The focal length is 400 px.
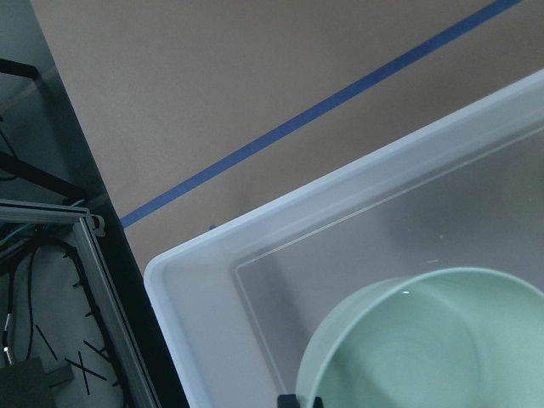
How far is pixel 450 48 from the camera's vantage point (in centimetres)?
29.4

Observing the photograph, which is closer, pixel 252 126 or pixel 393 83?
pixel 393 83

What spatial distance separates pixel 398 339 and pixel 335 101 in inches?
7.20

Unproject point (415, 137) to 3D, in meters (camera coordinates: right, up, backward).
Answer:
(0.071, 0.035, -0.197)

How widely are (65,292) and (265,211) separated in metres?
1.24

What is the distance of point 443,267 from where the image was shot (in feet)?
0.92

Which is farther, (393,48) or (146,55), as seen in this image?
(146,55)

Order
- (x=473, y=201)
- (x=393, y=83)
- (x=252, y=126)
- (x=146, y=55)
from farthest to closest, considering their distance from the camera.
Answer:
(x=146, y=55)
(x=252, y=126)
(x=393, y=83)
(x=473, y=201)

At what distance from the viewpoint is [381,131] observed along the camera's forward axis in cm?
30.2

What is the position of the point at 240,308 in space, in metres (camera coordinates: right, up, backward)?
(-0.025, -0.081, -0.314)

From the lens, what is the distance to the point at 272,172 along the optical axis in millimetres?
324

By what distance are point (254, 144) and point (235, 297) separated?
12.6cm

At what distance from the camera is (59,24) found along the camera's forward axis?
1.312 feet

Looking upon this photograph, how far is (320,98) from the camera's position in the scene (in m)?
0.32

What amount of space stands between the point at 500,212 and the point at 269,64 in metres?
0.21

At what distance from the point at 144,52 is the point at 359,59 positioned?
19.8cm

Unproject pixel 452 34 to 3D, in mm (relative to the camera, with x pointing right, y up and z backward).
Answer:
(134, 128, -294)

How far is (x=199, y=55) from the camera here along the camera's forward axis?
0.35 meters

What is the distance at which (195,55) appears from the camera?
353 millimetres

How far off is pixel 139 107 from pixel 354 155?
0.20 meters

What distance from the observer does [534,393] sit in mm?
195

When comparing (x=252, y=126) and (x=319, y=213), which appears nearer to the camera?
(x=319, y=213)

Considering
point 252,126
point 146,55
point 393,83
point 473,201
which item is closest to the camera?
point 473,201
